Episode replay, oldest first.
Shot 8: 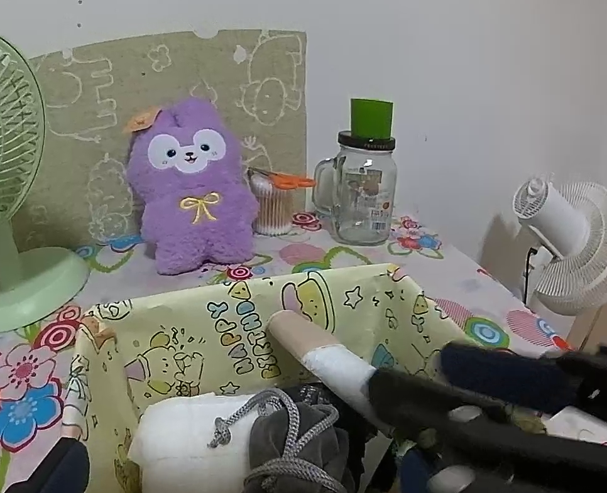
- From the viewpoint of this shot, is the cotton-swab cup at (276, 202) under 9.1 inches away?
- No.
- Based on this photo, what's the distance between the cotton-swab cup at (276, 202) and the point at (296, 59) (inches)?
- Estimated: 8.6 inches.
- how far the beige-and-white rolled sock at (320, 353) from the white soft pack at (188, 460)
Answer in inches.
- The distance is about 3.3 inches.
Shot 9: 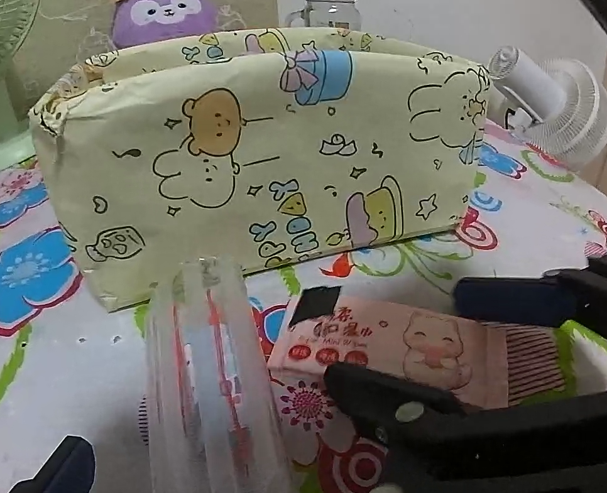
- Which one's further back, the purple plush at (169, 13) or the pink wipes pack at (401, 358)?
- The purple plush is the more distant one.
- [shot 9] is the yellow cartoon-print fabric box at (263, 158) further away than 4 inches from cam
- Yes.
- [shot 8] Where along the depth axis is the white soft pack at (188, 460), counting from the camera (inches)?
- I'd say 5.7 inches.
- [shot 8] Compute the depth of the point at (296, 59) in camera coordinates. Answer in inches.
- Roughly 20.3 inches from the viewpoint.
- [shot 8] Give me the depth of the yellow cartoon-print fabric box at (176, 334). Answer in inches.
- 8.2 inches.
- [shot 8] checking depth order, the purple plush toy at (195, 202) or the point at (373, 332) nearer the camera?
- The point at (373, 332) is closer to the camera.
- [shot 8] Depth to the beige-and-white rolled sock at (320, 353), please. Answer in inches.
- Estimated at 7.6 inches.
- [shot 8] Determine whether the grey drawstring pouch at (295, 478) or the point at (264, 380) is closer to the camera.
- It's the grey drawstring pouch at (295, 478).
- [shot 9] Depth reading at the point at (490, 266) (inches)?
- Its depth is about 7.6 inches.
